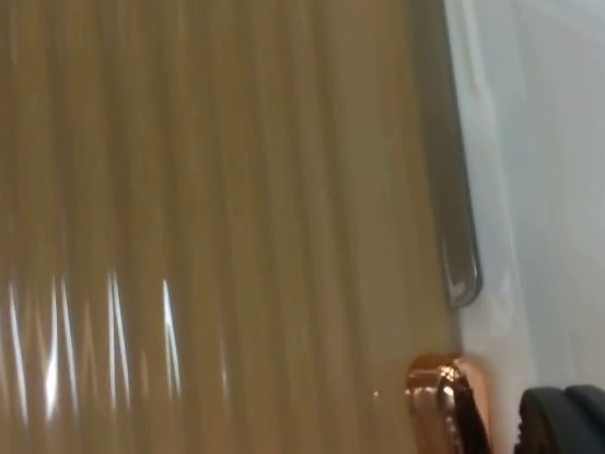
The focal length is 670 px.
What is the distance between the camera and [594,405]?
0.108 metres

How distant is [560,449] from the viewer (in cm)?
9.4

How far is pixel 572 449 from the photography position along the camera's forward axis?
9.3 centimetres

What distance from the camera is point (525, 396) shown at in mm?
115

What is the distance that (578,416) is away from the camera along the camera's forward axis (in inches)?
4.07
